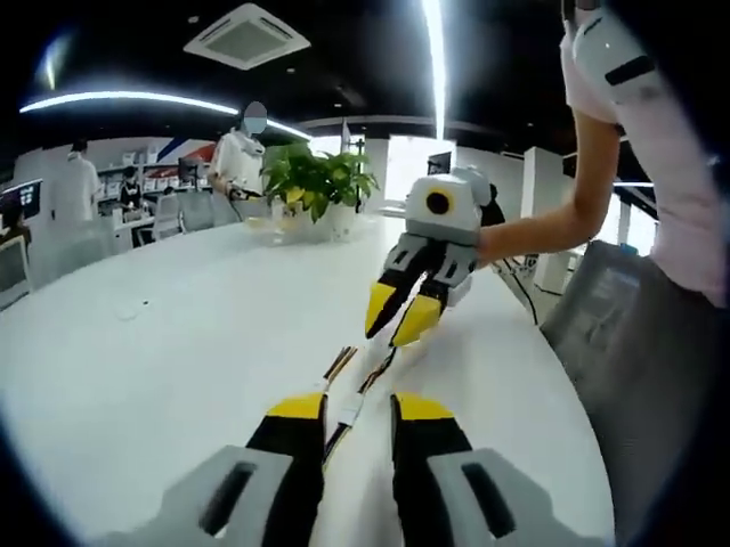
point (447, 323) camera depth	311 millimeters
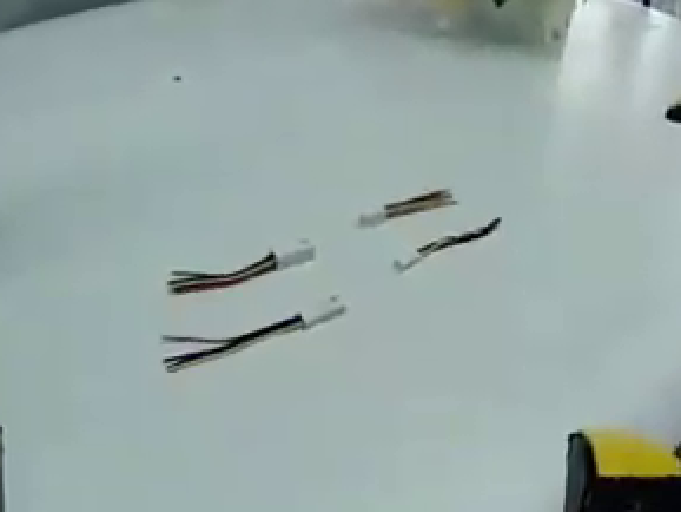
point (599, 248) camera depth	331 millimeters
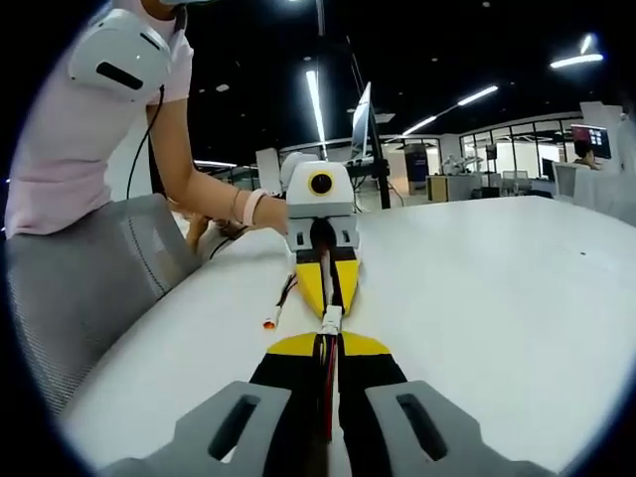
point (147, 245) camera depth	238 millimeters
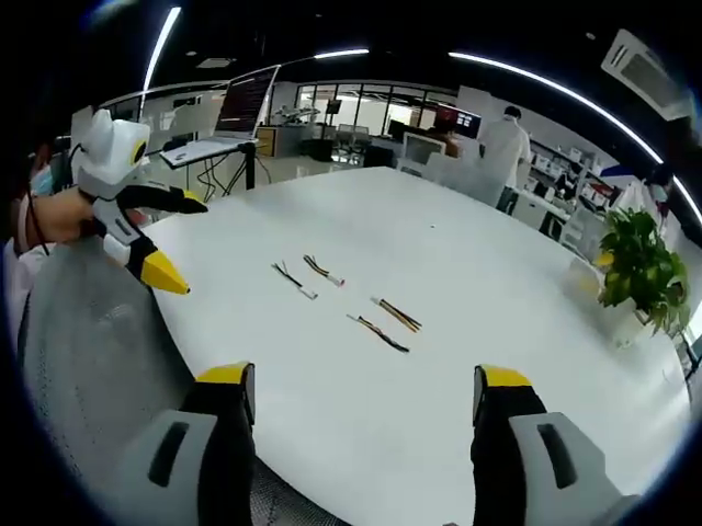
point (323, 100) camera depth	4934 millimeters
